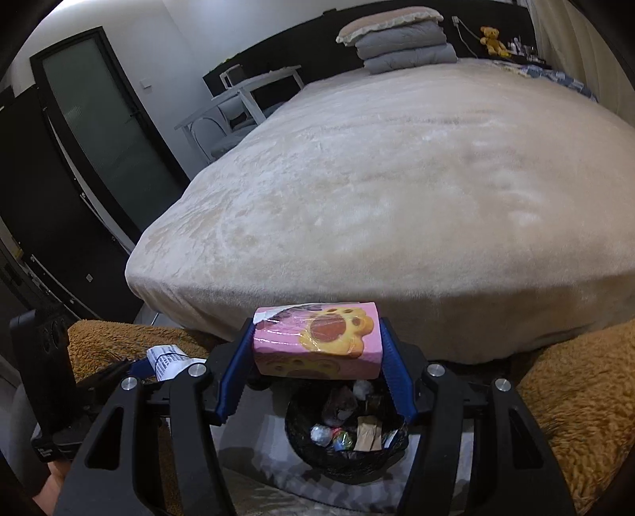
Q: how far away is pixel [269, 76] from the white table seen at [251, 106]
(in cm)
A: ~33.6 centimeters
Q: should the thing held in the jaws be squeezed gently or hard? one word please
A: gently
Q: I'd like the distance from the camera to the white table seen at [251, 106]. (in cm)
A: ~104.0 centimeters
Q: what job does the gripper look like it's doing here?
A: throwing trash in a bin
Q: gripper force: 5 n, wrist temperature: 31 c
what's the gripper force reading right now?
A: the gripper force is 5 n.
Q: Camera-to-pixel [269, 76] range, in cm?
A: ~113.8 centimeters
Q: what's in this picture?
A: a gripper holds a pink patterned package above a black-lined bin of trash, with a big bed covered in a cream blanket behind it.
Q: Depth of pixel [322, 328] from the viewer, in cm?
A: ~10.8 centimeters
